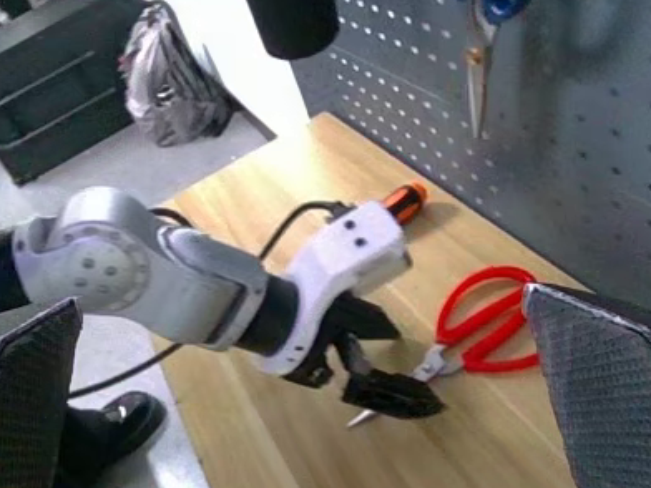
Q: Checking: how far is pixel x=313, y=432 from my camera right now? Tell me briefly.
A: The estimated depth of pixel x=313, y=432 from the camera is 436 mm.
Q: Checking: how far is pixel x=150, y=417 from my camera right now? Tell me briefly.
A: The estimated depth of pixel x=150, y=417 from the camera is 1293 mm.
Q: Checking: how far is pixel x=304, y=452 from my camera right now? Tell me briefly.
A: The estimated depth of pixel x=304, y=452 from the camera is 425 mm.
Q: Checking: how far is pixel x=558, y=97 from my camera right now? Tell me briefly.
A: The estimated depth of pixel x=558, y=97 from the camera is 410 mm.
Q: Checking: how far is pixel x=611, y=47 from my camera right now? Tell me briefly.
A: The estimated depth of pixel x=611, y=47 from the camera is 354 mm.
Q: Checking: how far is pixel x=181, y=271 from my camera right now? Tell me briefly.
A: The estimated depth of pixel x=181, y=271 from the camera is 339 mm.
